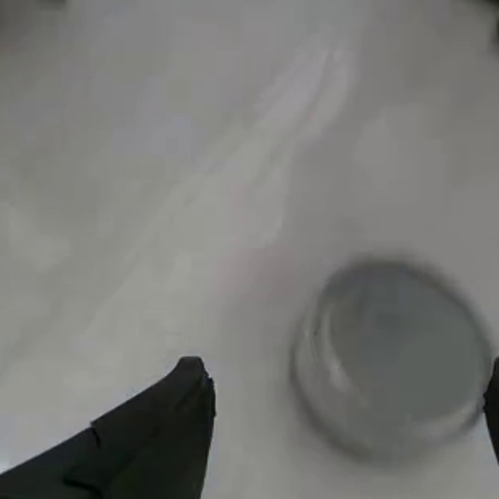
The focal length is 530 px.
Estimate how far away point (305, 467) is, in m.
0.219
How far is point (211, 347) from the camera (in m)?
0.233
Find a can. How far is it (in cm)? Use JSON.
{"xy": [391, 357], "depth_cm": 26.2}
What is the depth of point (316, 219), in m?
0.292
